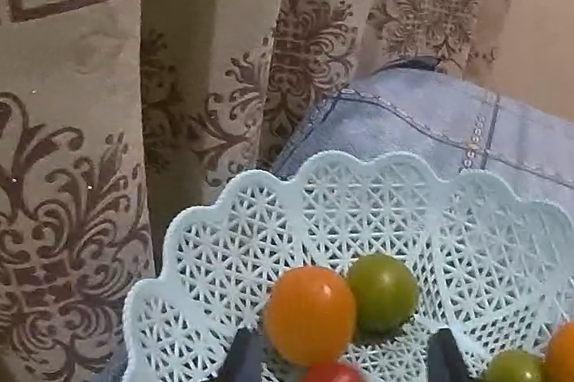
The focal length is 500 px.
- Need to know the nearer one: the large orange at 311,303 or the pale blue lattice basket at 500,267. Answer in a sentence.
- Of the two, the large orange at 311,303 and the pale blue lattice basket at 500,267, the one nearest the camera is the large orange.
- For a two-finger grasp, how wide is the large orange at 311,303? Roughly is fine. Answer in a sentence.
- To grasp the large orange at 311,303, the gripper must open about 36 mm.
